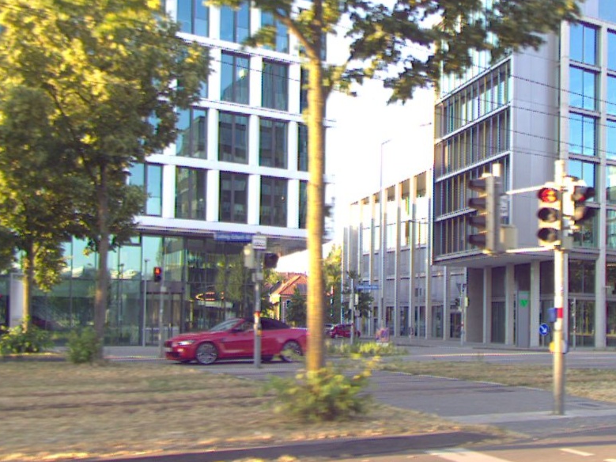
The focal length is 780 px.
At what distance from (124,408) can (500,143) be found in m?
53.6

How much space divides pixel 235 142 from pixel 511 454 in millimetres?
40409

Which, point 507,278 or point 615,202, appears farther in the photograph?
point 507,278

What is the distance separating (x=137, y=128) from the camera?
19.6 m

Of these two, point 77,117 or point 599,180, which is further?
point 599,180

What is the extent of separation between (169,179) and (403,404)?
3540 centimetres

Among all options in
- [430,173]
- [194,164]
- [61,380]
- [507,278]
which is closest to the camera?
[61,380]

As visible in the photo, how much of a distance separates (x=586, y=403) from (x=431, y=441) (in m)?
4.33

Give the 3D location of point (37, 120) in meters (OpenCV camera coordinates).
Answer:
(-5.77, -2.24, 17.01)

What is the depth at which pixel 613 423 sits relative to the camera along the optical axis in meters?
9.68

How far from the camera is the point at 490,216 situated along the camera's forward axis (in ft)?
39.0

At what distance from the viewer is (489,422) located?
8.81 metres

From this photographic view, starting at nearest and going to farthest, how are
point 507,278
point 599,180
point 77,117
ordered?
point 77,117 < point 599,180 < point 507,278

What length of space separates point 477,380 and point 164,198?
32.3m

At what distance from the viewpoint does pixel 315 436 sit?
296 inches

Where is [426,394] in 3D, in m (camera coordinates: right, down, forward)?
(1.87, 2.46, 12.04)

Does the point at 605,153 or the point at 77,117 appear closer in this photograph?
the point at 77,117

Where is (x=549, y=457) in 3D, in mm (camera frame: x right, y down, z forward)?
(2374, 2130, 7425)

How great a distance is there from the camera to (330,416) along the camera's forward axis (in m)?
8.76

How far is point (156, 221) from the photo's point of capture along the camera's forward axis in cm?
4407

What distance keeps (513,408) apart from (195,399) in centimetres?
442

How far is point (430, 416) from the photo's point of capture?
9.05m

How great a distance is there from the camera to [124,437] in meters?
7.23
